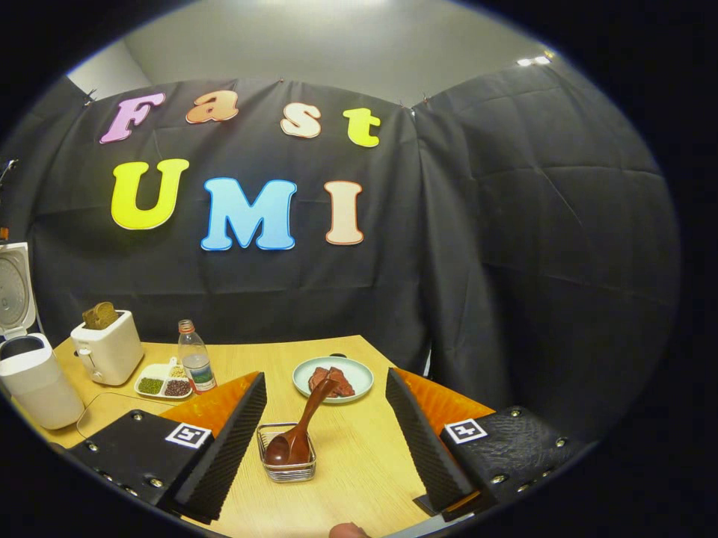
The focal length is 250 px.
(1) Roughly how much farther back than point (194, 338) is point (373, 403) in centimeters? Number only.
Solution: 9.1
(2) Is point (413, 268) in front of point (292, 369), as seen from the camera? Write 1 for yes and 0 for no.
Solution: 0
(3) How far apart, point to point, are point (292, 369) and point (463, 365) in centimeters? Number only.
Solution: 62.1
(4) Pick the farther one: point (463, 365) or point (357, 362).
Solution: point (463, 365)
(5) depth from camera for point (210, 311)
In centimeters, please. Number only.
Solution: 79.6
